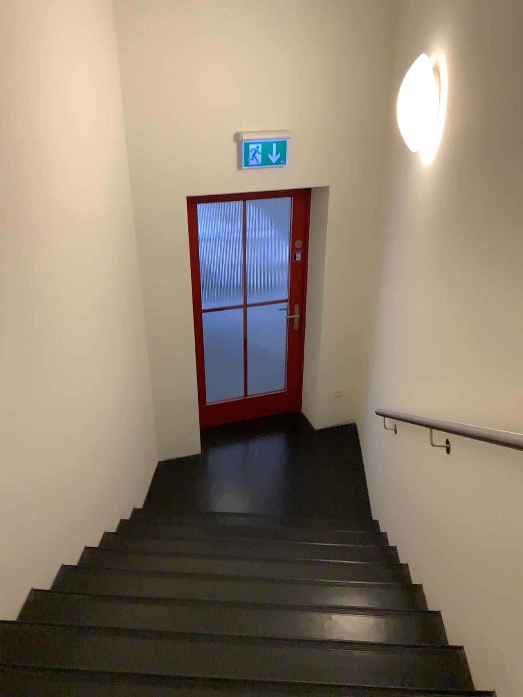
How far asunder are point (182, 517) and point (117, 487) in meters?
0.48

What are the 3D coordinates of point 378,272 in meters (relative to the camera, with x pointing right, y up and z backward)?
(0.84, 0.49, -4.12)

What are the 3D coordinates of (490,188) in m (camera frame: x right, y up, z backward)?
(0.72, 0.48, -1.82)

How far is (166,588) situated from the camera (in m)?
2.46

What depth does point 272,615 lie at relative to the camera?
223cm

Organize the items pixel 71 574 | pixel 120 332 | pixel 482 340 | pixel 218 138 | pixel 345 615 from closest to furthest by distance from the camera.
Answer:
1. pixel 482 340
2. pixel 345 615
3. pixel 71 574
4. pixel 120 332
5. pixel 218 138

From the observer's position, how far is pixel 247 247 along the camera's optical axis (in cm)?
491

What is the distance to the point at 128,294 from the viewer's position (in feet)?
12.0

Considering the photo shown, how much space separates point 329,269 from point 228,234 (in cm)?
91

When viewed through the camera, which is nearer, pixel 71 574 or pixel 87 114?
pixel 71 574

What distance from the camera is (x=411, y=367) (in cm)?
286

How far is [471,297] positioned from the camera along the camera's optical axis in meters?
1.97

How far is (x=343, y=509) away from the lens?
4000mm

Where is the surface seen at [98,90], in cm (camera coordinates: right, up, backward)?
(-83, 129, -297)

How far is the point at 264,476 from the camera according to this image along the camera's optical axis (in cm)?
456

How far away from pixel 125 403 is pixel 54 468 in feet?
3.68

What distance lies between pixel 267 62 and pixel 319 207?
3.70 feet

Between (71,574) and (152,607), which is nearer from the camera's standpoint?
(152,607)

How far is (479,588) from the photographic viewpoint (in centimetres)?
179

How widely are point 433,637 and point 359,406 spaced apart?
2.94m

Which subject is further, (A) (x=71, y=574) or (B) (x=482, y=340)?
(A) (x=71, y=574)

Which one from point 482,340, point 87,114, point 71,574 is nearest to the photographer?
point 482,340

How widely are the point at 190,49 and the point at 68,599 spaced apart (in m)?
3.00
